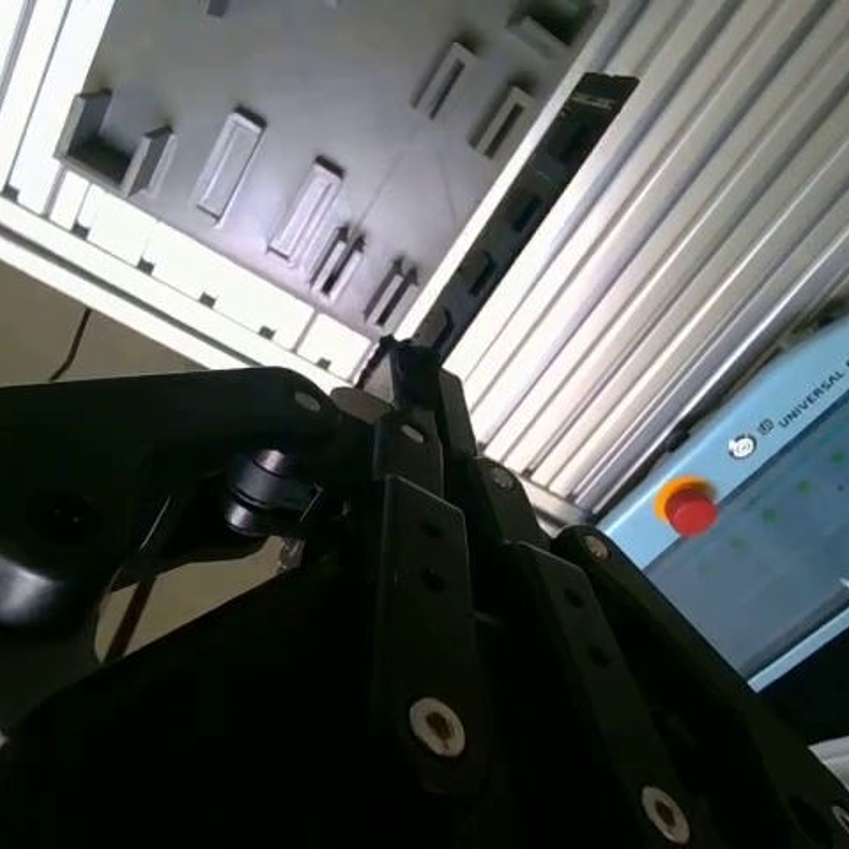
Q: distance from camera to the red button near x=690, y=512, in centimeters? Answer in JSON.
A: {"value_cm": 42.4}
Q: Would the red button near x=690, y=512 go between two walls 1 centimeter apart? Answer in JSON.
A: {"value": false}
